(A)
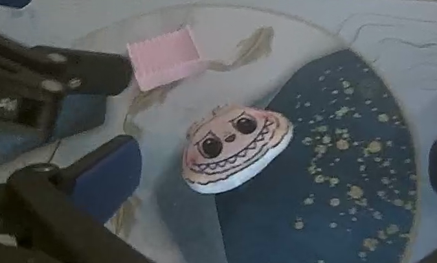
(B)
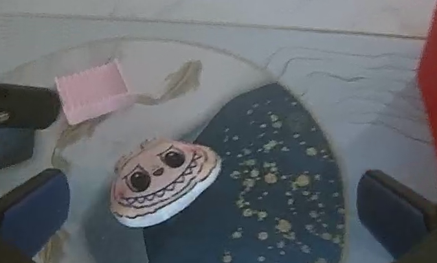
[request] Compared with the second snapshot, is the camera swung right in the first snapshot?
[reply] No
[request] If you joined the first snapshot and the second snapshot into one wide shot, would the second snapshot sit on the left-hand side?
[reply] No
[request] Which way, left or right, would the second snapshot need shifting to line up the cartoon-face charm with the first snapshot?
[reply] Right
